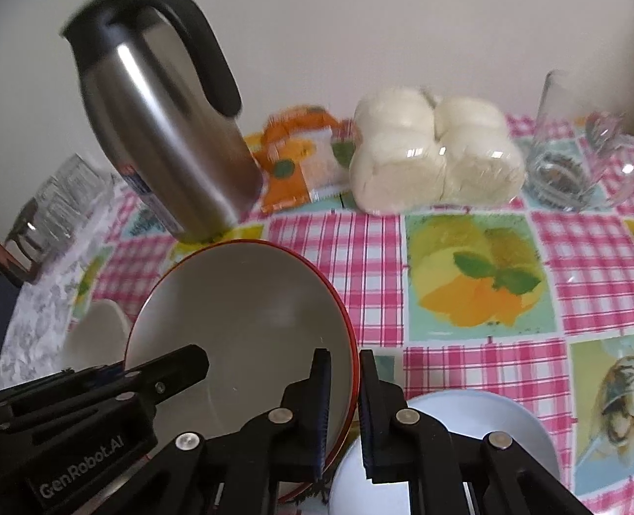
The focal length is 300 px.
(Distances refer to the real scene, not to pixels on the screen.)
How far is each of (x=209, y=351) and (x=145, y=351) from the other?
0.037 m

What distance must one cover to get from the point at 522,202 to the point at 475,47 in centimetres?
21.2

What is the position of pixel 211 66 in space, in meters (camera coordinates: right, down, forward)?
(-0.074, -0.131, 0.167)

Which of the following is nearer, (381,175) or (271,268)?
(271,268)

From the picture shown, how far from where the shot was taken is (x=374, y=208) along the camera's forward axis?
0.811 ft

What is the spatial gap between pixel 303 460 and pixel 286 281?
81 mm

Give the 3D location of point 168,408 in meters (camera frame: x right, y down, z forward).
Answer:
(-0.077, 0.074, 0.126)

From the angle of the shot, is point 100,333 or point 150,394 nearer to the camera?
point 150,394

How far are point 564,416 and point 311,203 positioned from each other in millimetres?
281

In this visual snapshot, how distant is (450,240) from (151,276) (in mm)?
300

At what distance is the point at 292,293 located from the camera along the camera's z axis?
0.134 m

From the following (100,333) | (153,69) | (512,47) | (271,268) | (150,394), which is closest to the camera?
(150,394)

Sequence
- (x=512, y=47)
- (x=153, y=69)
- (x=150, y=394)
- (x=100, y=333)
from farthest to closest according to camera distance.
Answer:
1. (x=512, y=47)
2. (x=100, y=333)
3. (x=153, y=69)
4. (x=150, y=394)

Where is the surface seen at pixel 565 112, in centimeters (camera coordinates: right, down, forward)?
(19.3, -12.2, 15.8)

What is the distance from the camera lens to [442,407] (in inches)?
4.76

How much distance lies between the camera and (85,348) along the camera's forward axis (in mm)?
209

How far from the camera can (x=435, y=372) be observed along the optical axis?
0.175 meters

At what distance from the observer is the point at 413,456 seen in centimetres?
6.1

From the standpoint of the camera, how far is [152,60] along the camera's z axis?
17.5 cm

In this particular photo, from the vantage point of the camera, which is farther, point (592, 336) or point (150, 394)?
point (592, 336)

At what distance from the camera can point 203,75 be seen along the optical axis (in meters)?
0.171

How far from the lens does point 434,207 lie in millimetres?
248

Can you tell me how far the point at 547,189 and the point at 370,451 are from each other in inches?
11.11
